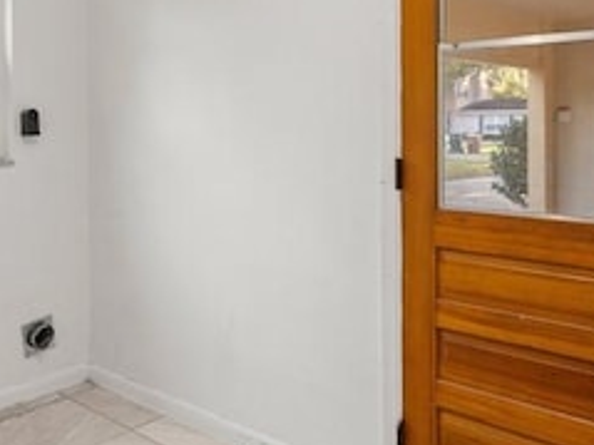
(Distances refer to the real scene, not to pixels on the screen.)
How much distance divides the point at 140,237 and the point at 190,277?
36 cm

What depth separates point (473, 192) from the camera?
211 cm

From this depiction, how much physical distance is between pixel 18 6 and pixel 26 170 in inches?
29.8

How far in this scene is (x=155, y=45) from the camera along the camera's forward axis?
113 inches

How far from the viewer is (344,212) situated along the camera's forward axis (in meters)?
2.36

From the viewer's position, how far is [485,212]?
208 cm

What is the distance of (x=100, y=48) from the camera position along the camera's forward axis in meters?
3.09

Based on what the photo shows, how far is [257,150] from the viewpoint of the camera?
8.46 feet

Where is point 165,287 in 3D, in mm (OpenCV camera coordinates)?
(-595, 269, 3002)

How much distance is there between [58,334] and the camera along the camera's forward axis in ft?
10.6

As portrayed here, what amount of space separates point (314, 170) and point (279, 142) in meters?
0.19

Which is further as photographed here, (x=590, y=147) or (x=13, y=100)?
(x=13, y=100)

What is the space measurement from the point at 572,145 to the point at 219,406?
5.66 ft

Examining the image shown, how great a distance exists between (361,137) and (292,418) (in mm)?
1090

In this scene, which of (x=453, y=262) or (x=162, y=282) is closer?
(x=453, y=262)

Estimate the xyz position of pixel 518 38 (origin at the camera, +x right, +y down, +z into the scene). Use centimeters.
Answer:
(63, -54, 195)

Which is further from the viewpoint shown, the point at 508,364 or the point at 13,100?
the point at 13,100

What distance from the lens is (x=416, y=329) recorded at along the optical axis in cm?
228

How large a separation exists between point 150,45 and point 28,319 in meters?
1.38

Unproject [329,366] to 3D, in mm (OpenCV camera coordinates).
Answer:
(99, 486, 2494)

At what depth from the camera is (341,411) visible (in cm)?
249
